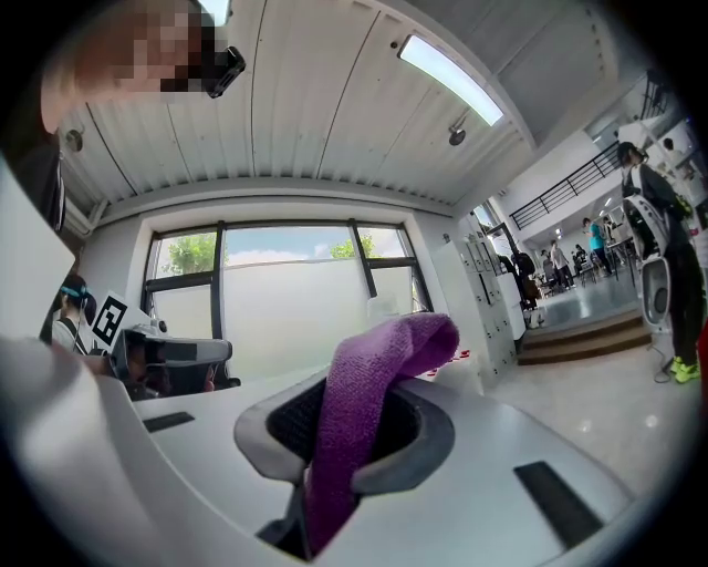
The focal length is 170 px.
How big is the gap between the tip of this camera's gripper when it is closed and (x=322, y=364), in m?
1.75

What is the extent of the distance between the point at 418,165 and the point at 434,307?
196.7cm

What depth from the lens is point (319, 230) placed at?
6.933ft

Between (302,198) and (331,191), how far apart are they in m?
0.36

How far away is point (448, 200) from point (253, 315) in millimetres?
3617

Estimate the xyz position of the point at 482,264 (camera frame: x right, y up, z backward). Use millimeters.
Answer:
(1828, 319, -1955)

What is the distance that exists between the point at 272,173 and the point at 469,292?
2.64 metres

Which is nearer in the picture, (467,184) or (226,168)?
(226,168)

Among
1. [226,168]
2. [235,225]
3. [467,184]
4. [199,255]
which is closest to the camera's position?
[226,168]

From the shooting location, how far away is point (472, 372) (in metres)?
0.68

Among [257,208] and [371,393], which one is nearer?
[371,393]

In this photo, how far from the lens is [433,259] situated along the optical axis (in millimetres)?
2191

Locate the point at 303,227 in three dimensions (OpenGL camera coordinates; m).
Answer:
(-0.604, 0.767, -2.048)

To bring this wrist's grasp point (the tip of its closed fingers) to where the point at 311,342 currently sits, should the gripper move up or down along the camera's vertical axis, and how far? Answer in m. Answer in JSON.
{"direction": "down", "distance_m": 0.526}

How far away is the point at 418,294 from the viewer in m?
2.42

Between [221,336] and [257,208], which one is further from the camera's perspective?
[257,208]

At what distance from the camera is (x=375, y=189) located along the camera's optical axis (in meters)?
2.14

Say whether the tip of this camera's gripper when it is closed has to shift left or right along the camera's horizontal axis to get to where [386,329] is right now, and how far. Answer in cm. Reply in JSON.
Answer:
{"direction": "right", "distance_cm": 2.8}

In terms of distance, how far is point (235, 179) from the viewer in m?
1.44

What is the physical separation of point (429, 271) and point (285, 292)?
1924 mm

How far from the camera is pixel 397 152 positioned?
5.363 ft

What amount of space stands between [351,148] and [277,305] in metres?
1.86

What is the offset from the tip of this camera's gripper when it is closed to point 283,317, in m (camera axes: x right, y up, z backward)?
(-0.681, -0.257, -1.540)

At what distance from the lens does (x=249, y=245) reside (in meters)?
1.73

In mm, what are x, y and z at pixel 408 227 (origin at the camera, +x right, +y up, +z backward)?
(942, 965, -2547)

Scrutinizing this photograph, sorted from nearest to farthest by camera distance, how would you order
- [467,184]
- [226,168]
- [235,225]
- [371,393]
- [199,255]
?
1. [371,393]
2. [226,168]
3. [199,255]
4. [235,225]
5. [467,184]

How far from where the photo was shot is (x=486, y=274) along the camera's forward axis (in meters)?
1.91
